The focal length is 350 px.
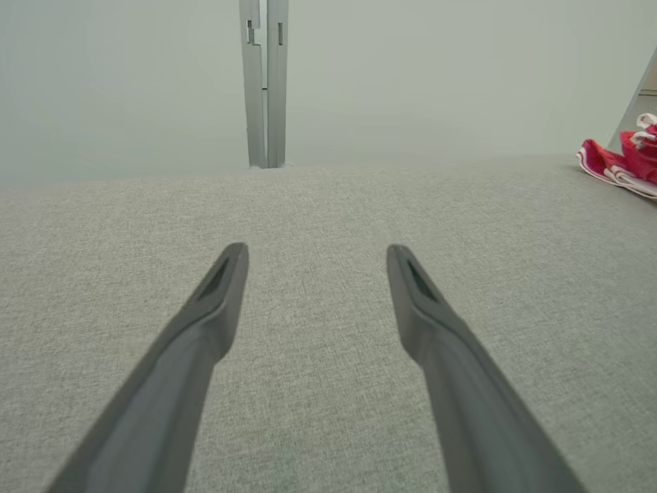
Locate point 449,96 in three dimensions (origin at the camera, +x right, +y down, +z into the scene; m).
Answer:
(0.263, -0.328, 0.761)

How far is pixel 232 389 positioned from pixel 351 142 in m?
0.659

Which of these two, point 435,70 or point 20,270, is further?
point 435,70

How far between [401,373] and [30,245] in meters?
0.285

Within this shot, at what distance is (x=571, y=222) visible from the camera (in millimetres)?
343

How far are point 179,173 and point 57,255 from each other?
1.545ft

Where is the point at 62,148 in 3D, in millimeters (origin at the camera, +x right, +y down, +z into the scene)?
(-479, -177, 583)

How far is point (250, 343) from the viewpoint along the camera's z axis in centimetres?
19.8

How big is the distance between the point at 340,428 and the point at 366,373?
1.29 inches

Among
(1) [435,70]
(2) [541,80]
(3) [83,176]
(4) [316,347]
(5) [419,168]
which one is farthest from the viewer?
(2) [541,80]

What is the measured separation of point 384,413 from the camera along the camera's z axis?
176 mm

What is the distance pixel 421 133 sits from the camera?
79.4 centimetres

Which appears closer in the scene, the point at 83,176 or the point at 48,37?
the point at 48,37

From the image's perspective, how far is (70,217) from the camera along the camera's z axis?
0.286 metres

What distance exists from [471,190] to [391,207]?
109 mm

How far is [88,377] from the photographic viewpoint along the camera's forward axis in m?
0.172

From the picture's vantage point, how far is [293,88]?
0.652 meters

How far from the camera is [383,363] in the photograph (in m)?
0.196

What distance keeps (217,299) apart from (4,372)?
0.179m

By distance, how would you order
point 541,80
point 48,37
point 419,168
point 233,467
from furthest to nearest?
point 541,80 > point 48,37 > point 419,168 > point 233,467

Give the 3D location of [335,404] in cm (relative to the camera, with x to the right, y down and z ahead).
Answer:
(0.4, 7.9, 17.6)

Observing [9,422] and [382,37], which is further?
[382,37]

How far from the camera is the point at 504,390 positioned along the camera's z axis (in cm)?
6.5
